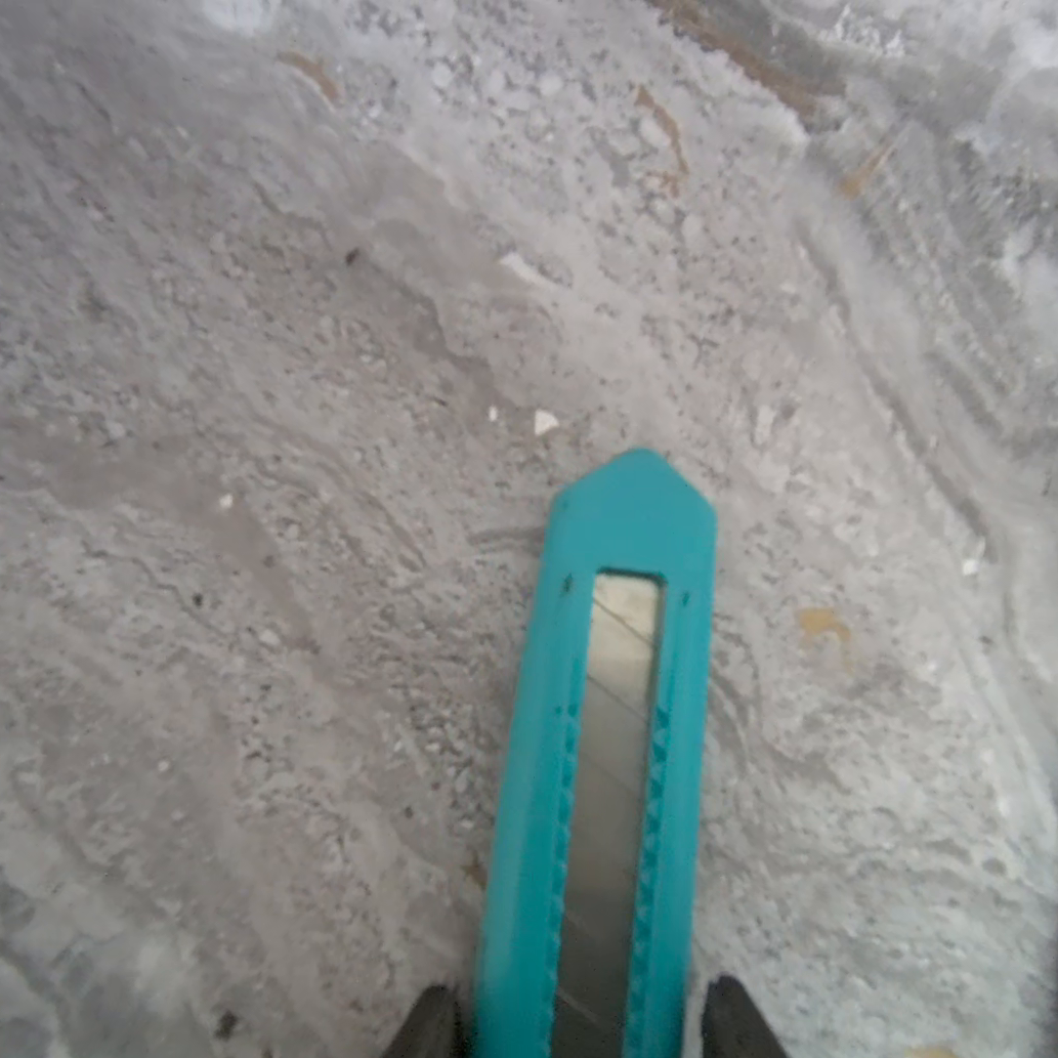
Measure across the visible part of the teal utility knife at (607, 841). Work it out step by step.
True span ≈ 2.6 cm
Endpoints: (495, 832), (696, 849)
Apparent span = √((696 − 495)² + (849 − 832)²) = 202 px
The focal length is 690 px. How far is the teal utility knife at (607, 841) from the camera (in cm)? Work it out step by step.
Depth = focal length × true span ÷ apparent span = 690 × 2.6 ÷ 202 = 8.9 cm
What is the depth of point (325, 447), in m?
0.099
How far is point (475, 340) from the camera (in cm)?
10.2
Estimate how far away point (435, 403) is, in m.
0.101
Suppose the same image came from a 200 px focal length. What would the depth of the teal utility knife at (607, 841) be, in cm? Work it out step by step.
Depth = focal length × true span ÷ apparent span = 200 × 2.6 ÷ 202 = 2.6 cm
